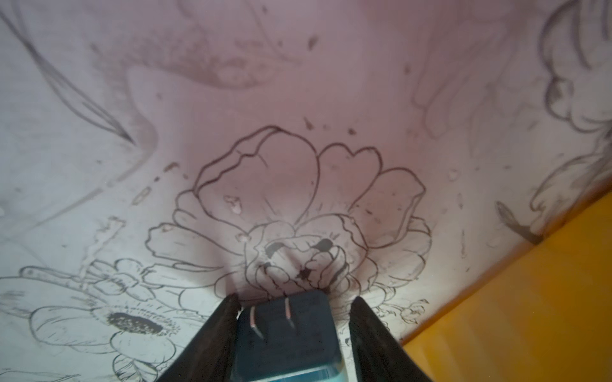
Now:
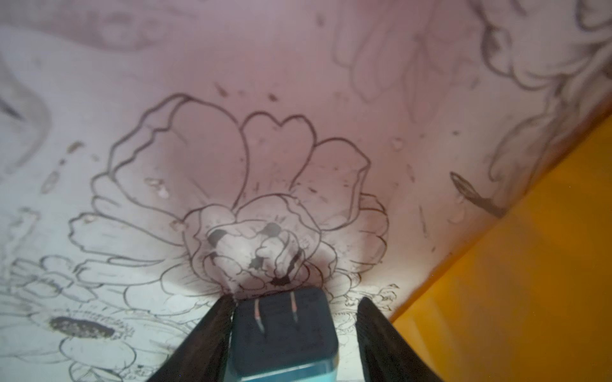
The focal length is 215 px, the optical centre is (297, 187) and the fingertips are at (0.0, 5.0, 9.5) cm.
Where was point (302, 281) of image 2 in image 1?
[341, 292]
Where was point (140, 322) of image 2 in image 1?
[187, 321]
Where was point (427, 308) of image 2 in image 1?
[455, 324]
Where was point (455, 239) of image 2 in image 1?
[489, 261]
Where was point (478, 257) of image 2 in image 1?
[509, 279]
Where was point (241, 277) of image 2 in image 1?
[287, 285]
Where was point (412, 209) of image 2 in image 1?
[455, 233]
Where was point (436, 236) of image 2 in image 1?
[472, 258]
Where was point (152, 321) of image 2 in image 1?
[198, 321]
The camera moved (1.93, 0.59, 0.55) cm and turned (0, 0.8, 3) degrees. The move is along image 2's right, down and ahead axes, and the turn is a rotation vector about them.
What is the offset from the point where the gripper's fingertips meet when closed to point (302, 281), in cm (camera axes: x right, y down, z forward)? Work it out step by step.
In image 1: (341, 292)
Lens distortion: small
With the camera's turn undone = (341, 292) rotated by (0, -0.8, -3) degrees = (343, 289)
Disparity in x = 343 - 302 = 41 px
Pixels from centre = 343 - 297 = 46 px
Depth = (focal length * move right - pixels from centre * move ahead) / disparity = (215 * 1.93 - 46 * 0.55) / 41 = (414.95 - 25.3) / 41 = 389.65 / 41 = 9.5 cm
Right of the camera ≈ 0.2 cm
Down from the camera ≈ 3.9 cm
From the fingertips = (right, down, depth) - fingertips = (0.2, 3.9, 9.5) - (0.0, 5.0, 9.5) = (0.2, -1.1, 0.0) cm
Between the fingers? maybe
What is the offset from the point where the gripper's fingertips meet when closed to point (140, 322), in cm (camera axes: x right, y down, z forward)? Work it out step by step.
In image 1: (187, 321)
Lens distortion: small
With the camera's turn undone = (187, 321) rotated by (0, -0.8, -3) degrees = (190, 328)
Disparity in x = 190 - 140 = 50 px
Pixels from centre = 190 - 297 = -107 px
Depth = (focal length * move right - pixels from centre * move ahead) / disparity = (215 * 1.93 - (-107) * 0.55) / 50 = (414.95 - (-58.85)) / 50 = 473.8 / 50 = 9.5 cm
Right of the camera ≈ -6.9 cm
Down from the camera ≈ 5.6 cm
From the fingertips = (right, down, depth) - fingertips = (-6.9, 5.6, 9.5) - (0.0, 5.0, 9.5) = (-6.9, 0.6, 0.0) cm
Between the fingers? no
